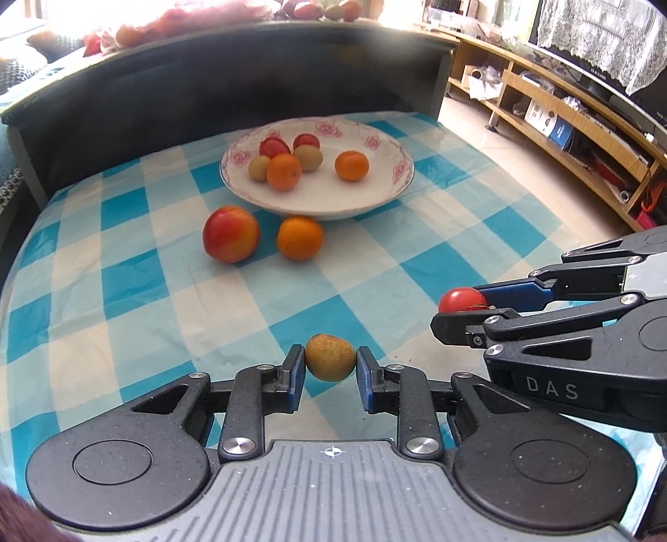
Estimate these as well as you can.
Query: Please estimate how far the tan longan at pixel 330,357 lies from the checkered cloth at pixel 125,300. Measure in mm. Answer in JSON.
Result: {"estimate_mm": 165}
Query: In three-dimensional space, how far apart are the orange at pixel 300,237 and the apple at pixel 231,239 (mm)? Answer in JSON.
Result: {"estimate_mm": 48}
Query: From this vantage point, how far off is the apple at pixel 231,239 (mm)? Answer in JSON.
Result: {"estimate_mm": 207}
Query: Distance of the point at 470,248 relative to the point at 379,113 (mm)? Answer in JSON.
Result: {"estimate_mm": 283}
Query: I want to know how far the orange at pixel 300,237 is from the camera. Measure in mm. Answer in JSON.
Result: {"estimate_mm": 218}
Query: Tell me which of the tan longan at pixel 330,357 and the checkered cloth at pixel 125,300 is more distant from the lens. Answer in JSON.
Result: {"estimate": "checkered cloth"}
